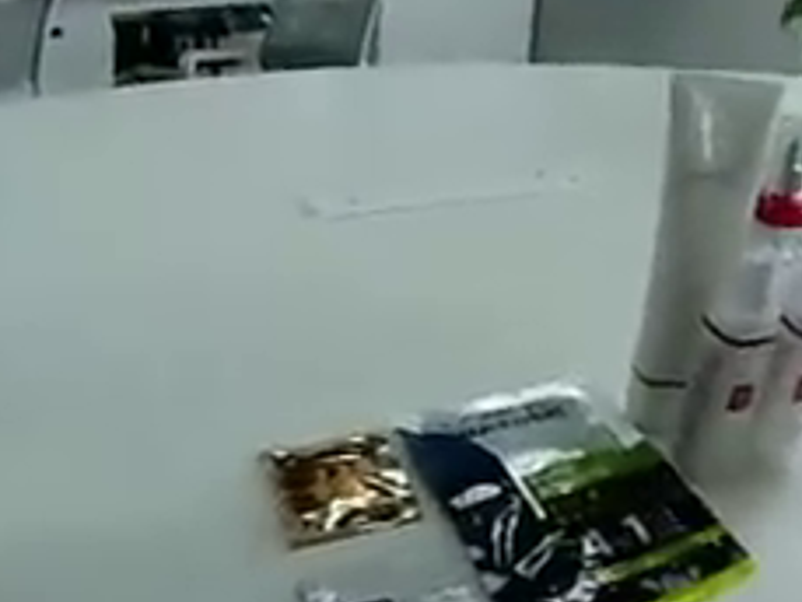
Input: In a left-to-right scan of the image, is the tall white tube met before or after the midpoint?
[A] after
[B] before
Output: A
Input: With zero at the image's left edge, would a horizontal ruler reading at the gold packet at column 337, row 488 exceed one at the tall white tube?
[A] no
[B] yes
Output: A
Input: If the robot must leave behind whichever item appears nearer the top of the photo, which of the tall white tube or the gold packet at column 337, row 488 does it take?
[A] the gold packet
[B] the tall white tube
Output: A
